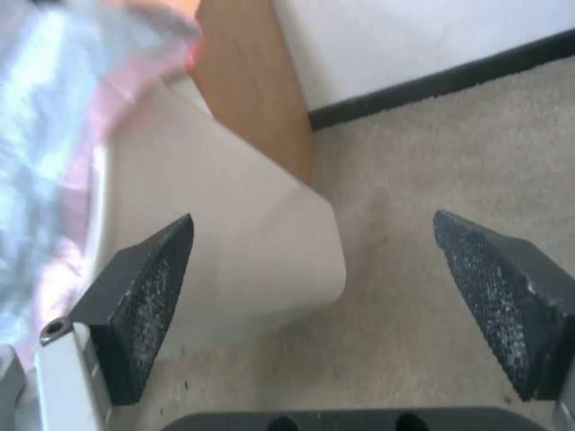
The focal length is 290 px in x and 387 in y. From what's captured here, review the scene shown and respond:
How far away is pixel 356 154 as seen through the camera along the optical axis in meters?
0.74

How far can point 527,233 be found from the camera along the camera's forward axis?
51.9 centimetres

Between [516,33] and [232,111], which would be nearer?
[232,111]

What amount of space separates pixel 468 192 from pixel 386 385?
33.8 cm

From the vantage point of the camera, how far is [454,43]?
64.5 cm

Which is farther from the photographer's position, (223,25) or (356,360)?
(356,360)

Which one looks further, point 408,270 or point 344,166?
point 344,166

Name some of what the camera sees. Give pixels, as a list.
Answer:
- bag [54,120]

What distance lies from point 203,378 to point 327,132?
0.56m

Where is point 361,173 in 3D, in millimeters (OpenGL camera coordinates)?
(180, 75, -714)

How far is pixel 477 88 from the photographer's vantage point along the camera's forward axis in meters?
0.69

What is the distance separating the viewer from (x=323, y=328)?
1.952 feet

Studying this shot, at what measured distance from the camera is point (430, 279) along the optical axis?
0.55 metres

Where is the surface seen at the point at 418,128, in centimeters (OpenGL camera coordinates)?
(31.9, 15.7, -70.5)

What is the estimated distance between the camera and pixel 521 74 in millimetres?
657

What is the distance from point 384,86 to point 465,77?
18.3cm

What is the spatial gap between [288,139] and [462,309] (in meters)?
0.42

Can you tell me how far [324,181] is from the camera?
74.6 centimetres
